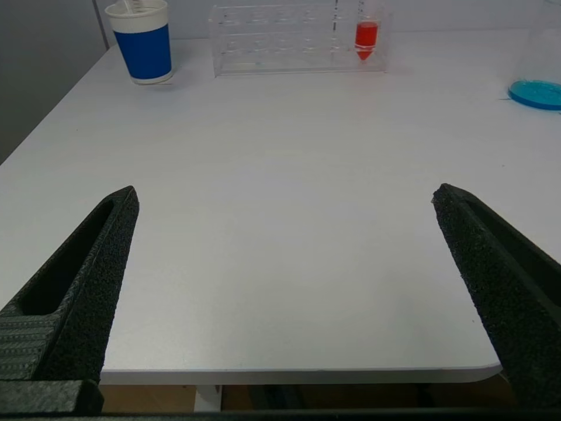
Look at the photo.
**Question:** What depth does the camera see the point at (497, 121) at? Use m.
**Answer:** Its depth is about 0.420 m.

**Question:** please estimate depth for the point at (103, 26)
Use m.
**Answer:** Approximately 0.699 m.

**Question:** How far is the point at (529, 211) from me, looking through this camera? Use m.
**Answer:** 0.310 m or so.

**Question:** What is the depth value of the point at (211, 327)? Use m.
**Answer:** The camera is 0.236 m from the point at (211, 327).

**Question:** Who is nearer to the camera, the point at (301, 24) or the point at (82, 209)?
**Answer:** I'd say the point at (82, 209).

**Question:** Say the depth of the point at (333, 89). Use m.
**Answer:** The point at (333, 89) sits about 0.488 m away.

**Question:** Estimate the distance that separates the point at (82, 209) and the point at (497, 121). Use m.
**Answer:** The distance is about 0.432 m.

